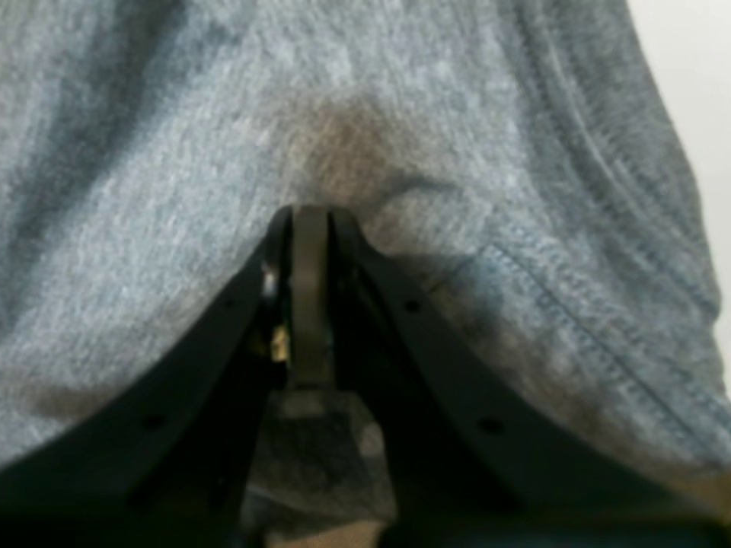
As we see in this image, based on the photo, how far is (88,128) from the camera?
0.093m

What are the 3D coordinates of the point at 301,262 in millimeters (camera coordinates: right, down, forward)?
(-14, -2, 91)

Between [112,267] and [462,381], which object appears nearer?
[462,381]

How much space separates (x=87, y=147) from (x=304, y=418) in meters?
0.089

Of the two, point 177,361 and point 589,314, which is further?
point 589,314

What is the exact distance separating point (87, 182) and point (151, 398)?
0.238 ft

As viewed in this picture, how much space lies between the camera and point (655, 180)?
4.20 inches

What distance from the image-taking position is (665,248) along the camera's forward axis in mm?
104

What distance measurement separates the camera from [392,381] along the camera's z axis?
0.259ft

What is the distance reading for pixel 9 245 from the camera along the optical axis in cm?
9.7

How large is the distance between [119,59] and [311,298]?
0.225 ft

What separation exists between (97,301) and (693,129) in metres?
0.164

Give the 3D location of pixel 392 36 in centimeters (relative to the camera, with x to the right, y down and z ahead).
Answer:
(0.6, -5.8, 10.3)

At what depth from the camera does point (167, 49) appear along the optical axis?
95 millimetres

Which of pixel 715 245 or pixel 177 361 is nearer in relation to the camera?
pixel 177 361

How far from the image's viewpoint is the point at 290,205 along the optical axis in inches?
4.25

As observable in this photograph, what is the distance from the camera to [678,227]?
10.6cm

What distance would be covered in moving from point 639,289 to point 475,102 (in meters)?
0.059

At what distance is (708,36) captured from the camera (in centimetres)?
10.8

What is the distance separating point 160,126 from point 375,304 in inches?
2.84

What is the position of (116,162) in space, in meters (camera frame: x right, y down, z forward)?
(-0.065, -0.029, 0.102)
